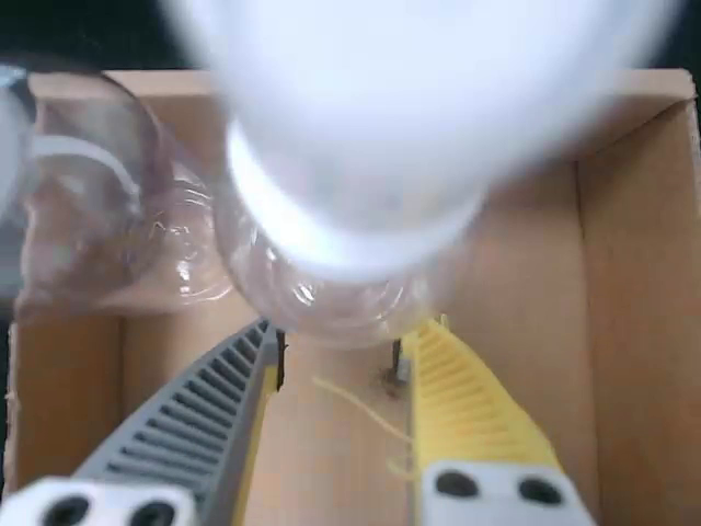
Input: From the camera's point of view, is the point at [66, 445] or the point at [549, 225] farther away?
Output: point at [549, 225]
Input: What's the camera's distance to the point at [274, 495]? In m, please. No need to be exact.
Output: 0.16
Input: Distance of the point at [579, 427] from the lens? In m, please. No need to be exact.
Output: 0.16
